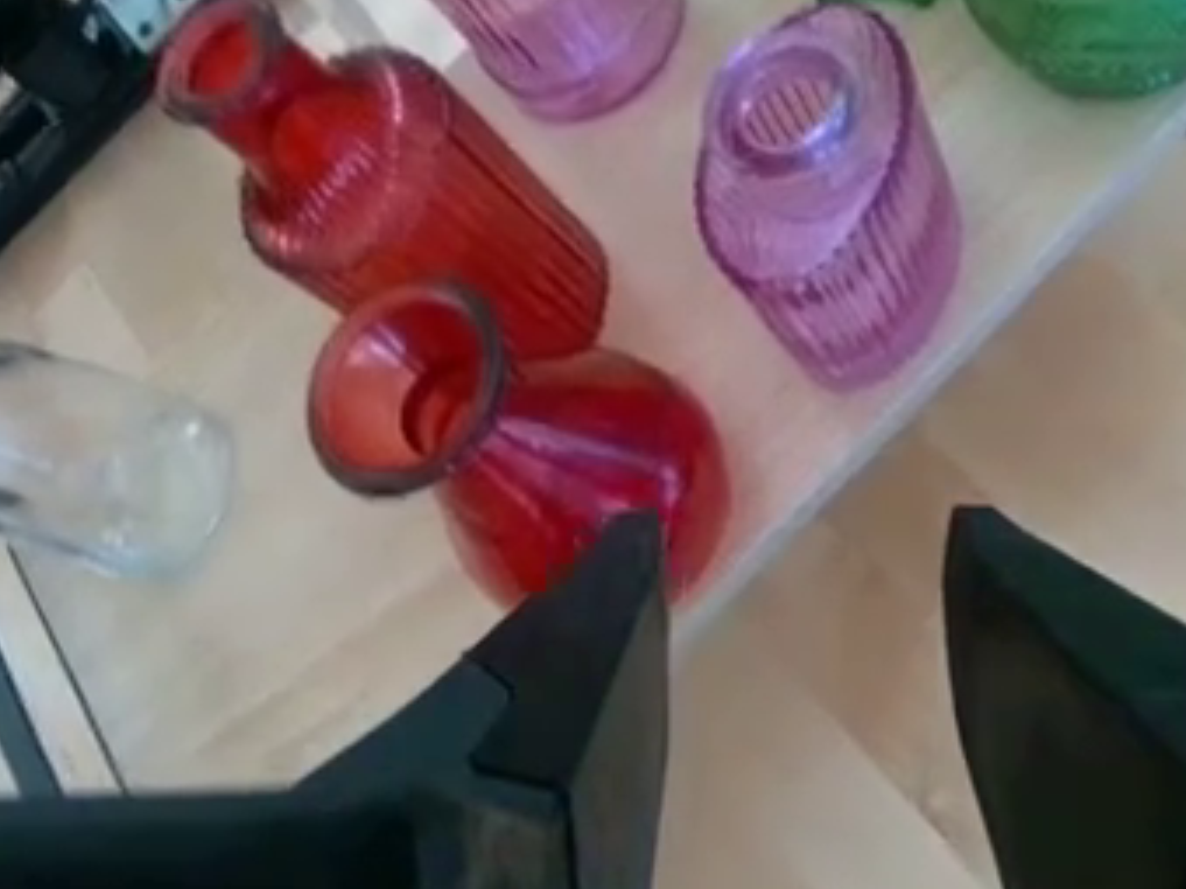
The wide round lip at (362, 481) or the red vase at (393, 201), farther from camera?
A. the red vase
B. the wide round lip
Answer:
A.
Find the true width of the pink vase at (820, 183).
A. 6cm
B. 2cm
C. 3cm
Answer:
A.
How far is the pink vase at (820, 183) from where the picture was taken?
A. 23cm
B. 44cm
C. 32cm
Answer:
A.
